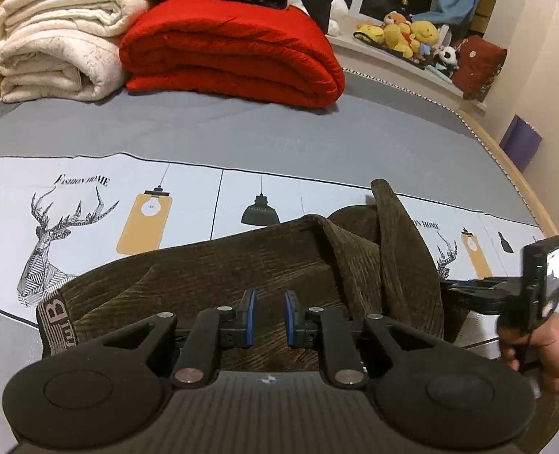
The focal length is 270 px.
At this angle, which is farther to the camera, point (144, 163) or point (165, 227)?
point (144, 163)

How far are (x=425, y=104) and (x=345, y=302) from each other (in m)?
1.183

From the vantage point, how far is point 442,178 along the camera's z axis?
2.044 feet

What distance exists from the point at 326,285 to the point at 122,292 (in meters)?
0.233

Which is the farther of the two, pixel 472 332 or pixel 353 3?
pixel 353 3

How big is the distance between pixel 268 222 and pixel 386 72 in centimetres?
108.8

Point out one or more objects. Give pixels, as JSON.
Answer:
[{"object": "pants", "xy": [264, 264]}]

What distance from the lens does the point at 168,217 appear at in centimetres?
36.9

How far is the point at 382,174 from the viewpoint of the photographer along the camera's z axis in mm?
557

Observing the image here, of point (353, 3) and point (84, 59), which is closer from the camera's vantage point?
point (84, 59)

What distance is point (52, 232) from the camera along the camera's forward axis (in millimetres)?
300

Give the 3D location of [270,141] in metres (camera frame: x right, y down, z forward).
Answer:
(-0.019, -0.176, 0.545)

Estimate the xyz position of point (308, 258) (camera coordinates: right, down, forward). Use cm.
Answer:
(3.5, 3.7, 32.2)

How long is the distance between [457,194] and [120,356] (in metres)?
0.745

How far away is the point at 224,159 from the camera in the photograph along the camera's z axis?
1.574 ft

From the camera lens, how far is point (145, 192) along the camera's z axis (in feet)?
1.279

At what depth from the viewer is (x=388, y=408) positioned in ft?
0.154

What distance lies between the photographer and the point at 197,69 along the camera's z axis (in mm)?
582
